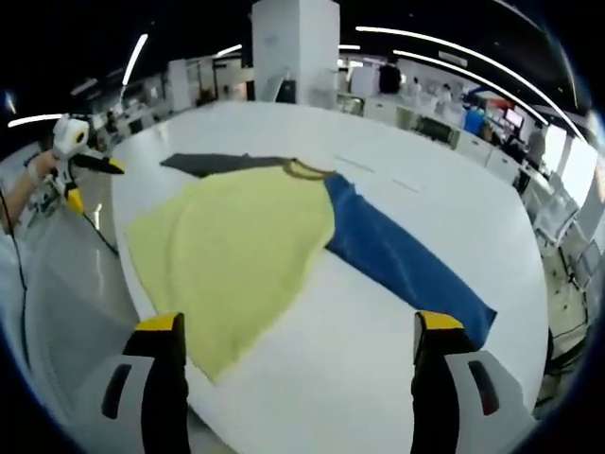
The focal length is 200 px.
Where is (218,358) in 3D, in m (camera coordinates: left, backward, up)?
(0.089, -0.175, -0.145)

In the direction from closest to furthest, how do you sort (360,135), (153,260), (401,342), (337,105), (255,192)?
(401,342)
(153,260)
(255,192)
(360,135)
(337,105)

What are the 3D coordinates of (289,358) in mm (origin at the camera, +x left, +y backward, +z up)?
(10, -182, -140)

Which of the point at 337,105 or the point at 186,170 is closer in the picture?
the point at 186,170

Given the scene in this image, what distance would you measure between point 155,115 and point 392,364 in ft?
20.68

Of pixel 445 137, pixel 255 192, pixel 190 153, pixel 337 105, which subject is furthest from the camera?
pixel 337 105

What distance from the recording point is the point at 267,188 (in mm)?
411

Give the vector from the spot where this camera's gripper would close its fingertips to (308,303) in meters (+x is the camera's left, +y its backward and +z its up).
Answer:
(0.000, -0.105, -0.036)

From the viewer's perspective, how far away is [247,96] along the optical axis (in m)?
3.16

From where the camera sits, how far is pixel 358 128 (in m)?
0.79

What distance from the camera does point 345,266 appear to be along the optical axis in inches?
10.72

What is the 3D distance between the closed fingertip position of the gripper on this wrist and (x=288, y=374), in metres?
0.11

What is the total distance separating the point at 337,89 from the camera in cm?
217.0

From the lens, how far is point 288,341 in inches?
7.74

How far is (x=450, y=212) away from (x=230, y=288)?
468 mm

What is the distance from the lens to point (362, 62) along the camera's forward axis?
11.970ft

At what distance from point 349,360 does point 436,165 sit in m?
0.67

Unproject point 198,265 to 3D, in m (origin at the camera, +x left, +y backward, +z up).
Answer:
(0.149, -0.269, -0.056)

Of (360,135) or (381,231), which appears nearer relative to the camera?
(381,231)

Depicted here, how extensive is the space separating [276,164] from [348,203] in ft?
0.74

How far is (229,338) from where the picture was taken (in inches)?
7.67

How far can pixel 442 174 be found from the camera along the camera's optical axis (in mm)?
504

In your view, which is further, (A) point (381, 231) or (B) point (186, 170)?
(B) point (186, 170)

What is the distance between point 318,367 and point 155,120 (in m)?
6.22

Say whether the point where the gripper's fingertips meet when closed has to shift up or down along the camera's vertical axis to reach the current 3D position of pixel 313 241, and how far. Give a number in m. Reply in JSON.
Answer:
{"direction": "up", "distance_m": 0.035}

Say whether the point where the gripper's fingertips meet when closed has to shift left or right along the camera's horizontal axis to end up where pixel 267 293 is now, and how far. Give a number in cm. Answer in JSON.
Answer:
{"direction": "left", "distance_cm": 5.2}

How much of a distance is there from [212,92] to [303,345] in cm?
647.8
